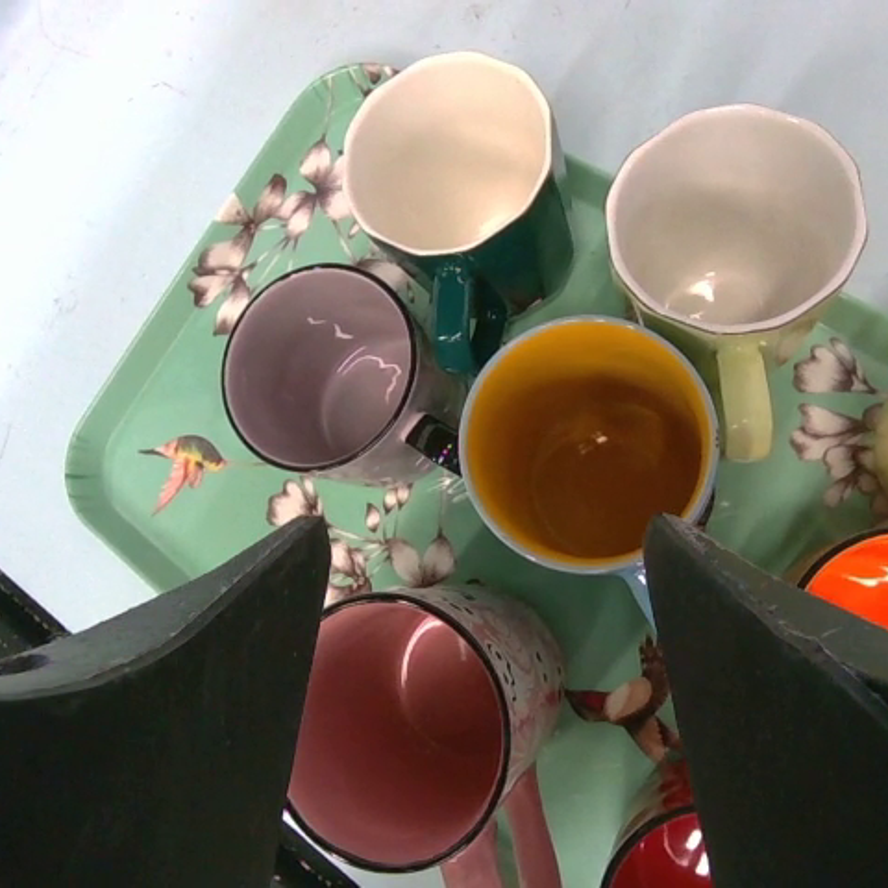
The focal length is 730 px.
Calling sorted(objects, key=lambda o: o.y) on pixel coordinates with y pointing down, which is first, the pink mug @ (431, 711) or the mauve mug @ (328, 378)?
Answer: the mauve mug
Pushing the tray @ (156, 417) leftward: does that bring it nearer the image centre?
Answer: no
Which has less clearance from the photo's top edge, the pink mug @ (431, 711) or the mauve mug @ (328, 378)?
Answer: the mauve mug
